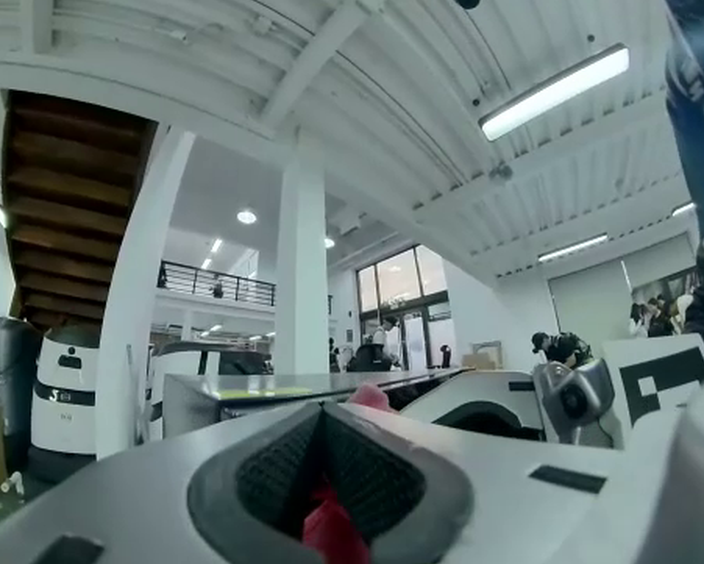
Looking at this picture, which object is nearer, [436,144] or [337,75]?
[337,75]

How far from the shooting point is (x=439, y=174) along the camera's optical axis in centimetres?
229.9

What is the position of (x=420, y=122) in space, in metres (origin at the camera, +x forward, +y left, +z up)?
(1.725, -0.588, 1.293)

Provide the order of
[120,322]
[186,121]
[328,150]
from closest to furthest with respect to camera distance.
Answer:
[120,322] → [186,121] → [328,150]

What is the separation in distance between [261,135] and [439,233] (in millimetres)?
2559

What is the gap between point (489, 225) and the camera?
3258mm

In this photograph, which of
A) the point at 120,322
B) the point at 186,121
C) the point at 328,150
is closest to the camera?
the point at 120,322

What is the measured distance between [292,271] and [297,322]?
0.30 meters

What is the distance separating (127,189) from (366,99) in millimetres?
2062

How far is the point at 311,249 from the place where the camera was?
4.642ft

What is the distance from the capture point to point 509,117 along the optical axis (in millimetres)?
1279

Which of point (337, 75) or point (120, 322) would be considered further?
point (337, 75)

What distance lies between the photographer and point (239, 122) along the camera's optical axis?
51.12 inches

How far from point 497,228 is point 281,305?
340.6cm

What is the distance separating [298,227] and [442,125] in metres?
1.50

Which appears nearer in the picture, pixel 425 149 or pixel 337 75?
pixel 337 75

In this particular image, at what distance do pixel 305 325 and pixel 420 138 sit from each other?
182.6 centimetres

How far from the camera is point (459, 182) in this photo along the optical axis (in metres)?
2.41

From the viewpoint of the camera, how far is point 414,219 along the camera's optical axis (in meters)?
2.76

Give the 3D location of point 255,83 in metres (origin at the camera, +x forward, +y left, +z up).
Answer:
(1.272, 0.620, 1.390)

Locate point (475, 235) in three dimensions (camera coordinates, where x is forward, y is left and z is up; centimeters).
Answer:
(348.4, -190.7, 72.1)

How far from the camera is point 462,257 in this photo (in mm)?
3756

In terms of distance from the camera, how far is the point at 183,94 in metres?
1.02
